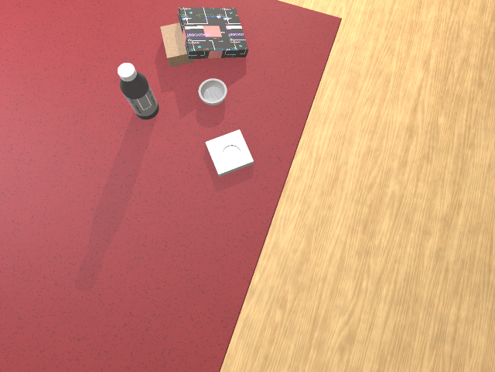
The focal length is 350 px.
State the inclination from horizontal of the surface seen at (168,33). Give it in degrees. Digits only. 0
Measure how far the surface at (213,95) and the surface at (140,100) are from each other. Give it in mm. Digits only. 158
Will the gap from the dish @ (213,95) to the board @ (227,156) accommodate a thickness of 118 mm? nope
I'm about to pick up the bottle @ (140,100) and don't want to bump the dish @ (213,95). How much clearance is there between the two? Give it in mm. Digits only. 89
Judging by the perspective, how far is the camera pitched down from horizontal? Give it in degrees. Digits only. 72
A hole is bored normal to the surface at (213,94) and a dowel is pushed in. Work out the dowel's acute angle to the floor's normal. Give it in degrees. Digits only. 0
